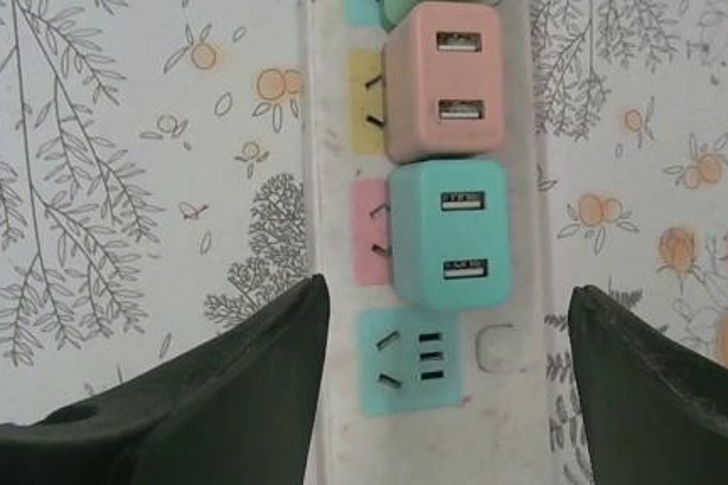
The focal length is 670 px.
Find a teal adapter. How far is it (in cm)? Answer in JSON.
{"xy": [449, 202], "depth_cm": 17.5}
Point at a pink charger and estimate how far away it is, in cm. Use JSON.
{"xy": [445, 51], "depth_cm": 17.5}
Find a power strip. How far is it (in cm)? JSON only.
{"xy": [408, 477], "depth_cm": 21.5}
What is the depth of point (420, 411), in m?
0.22
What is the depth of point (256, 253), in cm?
23.2
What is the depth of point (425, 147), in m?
0.17
